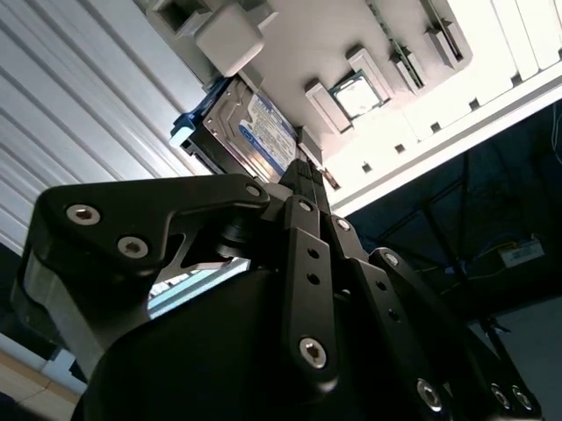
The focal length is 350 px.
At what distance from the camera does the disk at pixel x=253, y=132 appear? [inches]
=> Maybe 9.9 inches.
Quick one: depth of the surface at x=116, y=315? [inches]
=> Estimated at 2.7 inches.
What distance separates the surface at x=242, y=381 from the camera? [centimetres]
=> Looks like 6.2 centimetres.
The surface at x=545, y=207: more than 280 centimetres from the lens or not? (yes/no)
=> No.
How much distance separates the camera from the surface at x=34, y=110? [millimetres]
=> Depth: 366 millimetres.
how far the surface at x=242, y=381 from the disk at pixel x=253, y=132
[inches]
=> My estimate is 8.3 inches.
